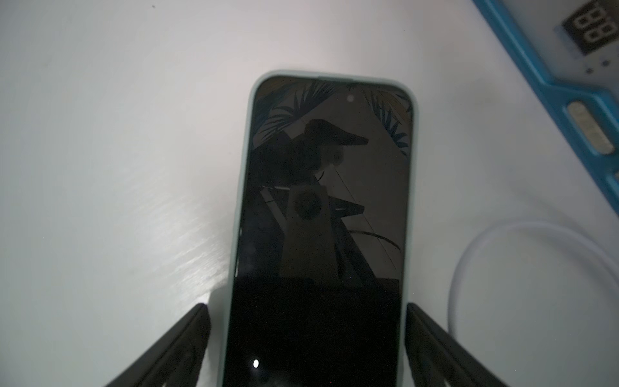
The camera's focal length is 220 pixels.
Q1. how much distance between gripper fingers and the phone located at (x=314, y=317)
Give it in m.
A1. About 0.006 m straight-line.

